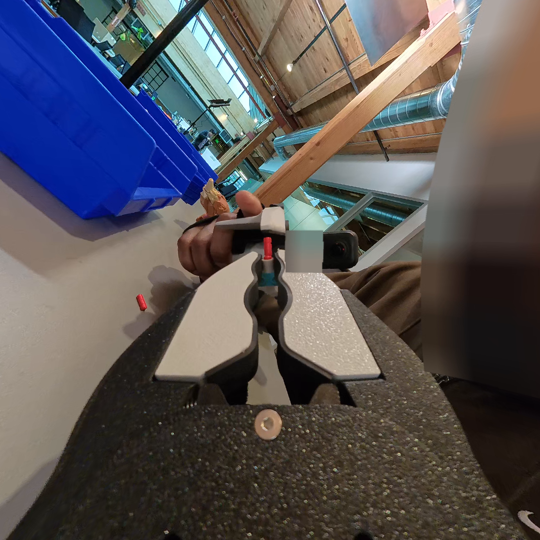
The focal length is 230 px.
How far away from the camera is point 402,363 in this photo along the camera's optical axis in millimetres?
67

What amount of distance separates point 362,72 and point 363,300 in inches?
146.36

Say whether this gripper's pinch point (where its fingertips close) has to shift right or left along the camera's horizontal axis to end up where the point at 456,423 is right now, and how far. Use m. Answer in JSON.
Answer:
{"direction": "right", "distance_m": 0.045}

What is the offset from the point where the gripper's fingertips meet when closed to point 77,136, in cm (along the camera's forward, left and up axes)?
(4.3, 15.8, 10.1)

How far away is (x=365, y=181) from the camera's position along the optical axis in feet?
11.40

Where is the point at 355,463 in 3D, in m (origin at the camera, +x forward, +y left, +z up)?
(0.044, -0.017, -0.038)

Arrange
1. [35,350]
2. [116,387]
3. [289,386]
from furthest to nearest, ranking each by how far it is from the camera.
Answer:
[289,386] → [35,350] → [116,387]

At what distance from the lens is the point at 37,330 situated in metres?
0.12

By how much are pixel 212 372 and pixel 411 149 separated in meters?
4.16

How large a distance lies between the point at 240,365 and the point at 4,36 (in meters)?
0.28

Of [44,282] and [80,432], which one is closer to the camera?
[80,432]

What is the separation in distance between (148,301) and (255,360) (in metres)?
0.17

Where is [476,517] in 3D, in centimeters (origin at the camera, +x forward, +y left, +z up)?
(3.8, -3.5, -4.2)

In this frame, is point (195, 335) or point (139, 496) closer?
point (139, 496)

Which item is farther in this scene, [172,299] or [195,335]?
[172,299]

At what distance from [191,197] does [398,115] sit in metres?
2.48

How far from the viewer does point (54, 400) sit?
4.20 inches

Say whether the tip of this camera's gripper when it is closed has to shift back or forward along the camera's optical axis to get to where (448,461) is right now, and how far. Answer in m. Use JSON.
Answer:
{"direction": "back", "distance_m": 0.097}

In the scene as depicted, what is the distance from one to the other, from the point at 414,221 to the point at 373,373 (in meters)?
2.74

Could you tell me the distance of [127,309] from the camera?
18.2 centimetres

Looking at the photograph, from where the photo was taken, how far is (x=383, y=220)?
3559mm

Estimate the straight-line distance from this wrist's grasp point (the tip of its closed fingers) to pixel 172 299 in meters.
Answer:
0.15

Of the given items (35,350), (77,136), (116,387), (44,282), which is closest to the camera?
(116,387)

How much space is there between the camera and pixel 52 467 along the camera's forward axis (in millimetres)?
91

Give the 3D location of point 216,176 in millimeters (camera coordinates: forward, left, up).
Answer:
(919, 218, 379)

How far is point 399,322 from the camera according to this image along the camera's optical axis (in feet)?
1.05

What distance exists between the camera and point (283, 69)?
4642 millimetres
